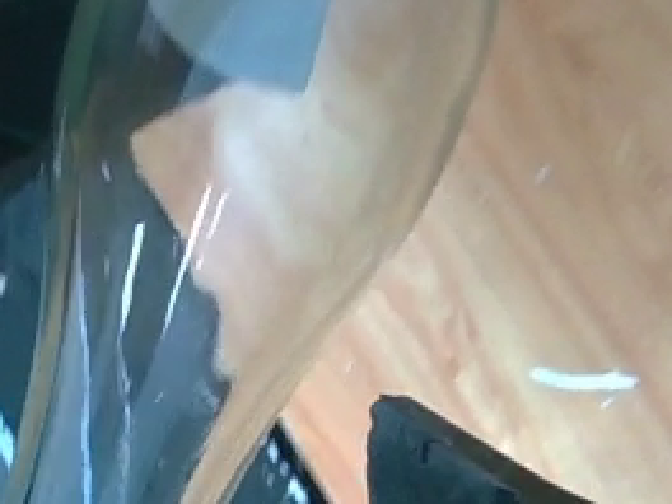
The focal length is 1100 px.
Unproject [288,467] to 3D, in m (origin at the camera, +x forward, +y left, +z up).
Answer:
(0.458, 0.021, -0.089)

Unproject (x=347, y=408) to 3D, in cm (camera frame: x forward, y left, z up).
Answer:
(44.5, -0.2, -6.2)

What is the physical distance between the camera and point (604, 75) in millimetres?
401

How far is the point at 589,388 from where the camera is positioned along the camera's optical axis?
411 mm

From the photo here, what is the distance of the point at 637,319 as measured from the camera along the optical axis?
40.3 cm

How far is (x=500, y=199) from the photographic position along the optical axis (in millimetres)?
417

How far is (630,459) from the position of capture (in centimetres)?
40.8

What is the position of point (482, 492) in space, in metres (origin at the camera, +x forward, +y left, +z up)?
(0.109, -0.013, -0.023)

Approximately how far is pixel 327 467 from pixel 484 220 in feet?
0.39

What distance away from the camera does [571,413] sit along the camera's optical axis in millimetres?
414

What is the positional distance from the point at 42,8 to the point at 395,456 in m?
0.16

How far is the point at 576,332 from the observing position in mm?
411

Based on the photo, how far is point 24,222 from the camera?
48.9 cm

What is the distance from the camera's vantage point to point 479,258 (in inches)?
16.58
